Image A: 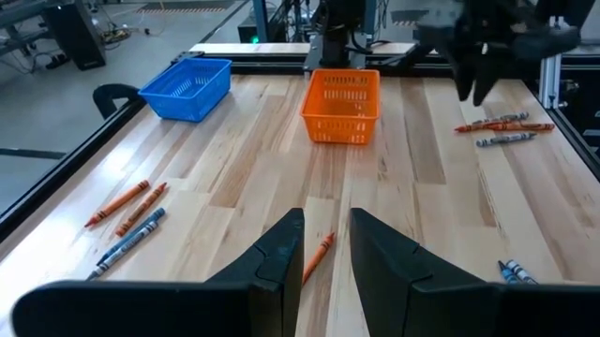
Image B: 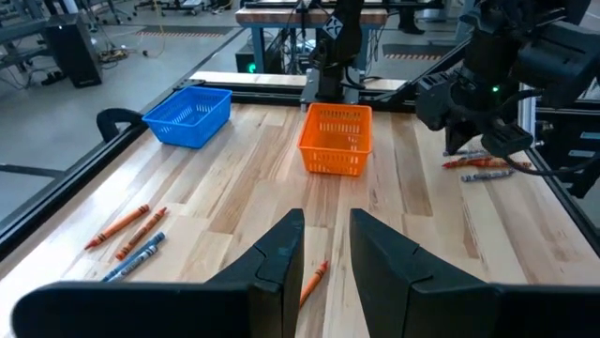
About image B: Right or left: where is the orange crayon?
Left
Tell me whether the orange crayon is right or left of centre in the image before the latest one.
Left
